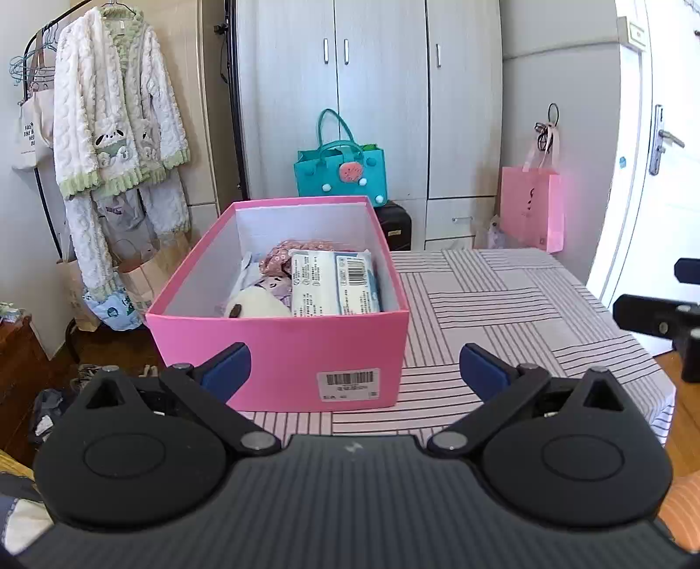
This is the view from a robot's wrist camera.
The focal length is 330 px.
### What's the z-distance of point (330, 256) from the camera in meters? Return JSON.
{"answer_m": 0.378}

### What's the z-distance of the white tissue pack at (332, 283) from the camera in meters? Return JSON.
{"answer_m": 0.359}

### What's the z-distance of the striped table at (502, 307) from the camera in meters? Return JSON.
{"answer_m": 0.408}

